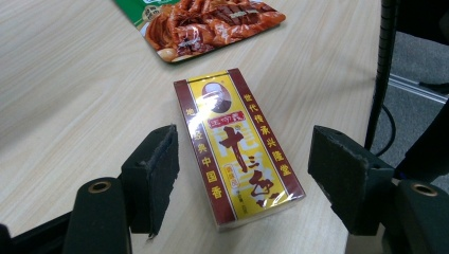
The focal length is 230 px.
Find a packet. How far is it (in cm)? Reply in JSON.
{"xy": [251, 182], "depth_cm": 14.7}
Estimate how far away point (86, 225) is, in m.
0.05
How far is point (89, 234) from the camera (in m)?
0.05
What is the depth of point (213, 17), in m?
0.26
